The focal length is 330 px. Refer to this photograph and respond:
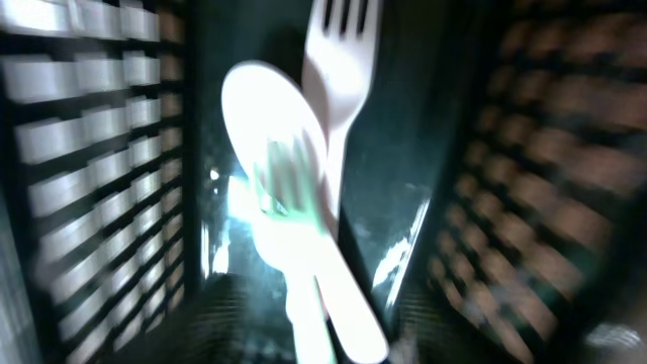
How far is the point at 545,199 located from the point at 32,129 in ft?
0.373

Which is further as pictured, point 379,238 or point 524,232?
point 379,238

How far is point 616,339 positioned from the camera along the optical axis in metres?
0.064

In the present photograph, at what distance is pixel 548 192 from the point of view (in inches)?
3.14

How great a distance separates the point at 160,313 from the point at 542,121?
14.6cm

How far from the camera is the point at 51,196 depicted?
0.228ft

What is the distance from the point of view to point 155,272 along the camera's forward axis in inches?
4.73

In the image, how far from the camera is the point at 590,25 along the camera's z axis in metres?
0.073

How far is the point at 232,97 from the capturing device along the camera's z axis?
105mm

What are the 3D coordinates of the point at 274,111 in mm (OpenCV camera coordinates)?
(-15, -22, 106)

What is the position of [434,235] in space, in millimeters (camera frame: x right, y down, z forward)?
(47, 22, 135)

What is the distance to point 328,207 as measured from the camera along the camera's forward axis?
0.424 ft

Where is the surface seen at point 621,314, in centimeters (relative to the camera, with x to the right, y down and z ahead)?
(5.8, 2.6, 6.3)

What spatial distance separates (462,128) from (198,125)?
100mm

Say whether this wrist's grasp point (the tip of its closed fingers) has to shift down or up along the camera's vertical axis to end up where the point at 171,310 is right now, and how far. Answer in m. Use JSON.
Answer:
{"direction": "down", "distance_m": 0.021}

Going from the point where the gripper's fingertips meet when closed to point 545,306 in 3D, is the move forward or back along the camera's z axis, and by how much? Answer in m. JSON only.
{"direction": "back", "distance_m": 0.018}

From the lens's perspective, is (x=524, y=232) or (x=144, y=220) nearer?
(x=524, y=232)

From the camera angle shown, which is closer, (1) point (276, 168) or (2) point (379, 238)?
(1) point (276, 168)

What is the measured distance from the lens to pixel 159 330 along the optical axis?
6.7 centimetres

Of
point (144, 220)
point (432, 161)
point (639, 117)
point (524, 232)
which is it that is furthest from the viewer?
point (432, 161)

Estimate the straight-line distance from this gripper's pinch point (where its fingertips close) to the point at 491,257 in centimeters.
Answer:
5.3

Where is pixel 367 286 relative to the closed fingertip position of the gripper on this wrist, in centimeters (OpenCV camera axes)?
(2.3, 1.6, 6.2)

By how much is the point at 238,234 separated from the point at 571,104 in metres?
0.125

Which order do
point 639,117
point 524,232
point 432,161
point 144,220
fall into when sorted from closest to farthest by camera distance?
1. point 639,117
2. point 524,232
3. point 144,220
4. point 432,161

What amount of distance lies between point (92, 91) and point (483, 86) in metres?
0.116

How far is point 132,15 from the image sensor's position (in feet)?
0.280

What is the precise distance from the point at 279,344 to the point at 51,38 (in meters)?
0.157
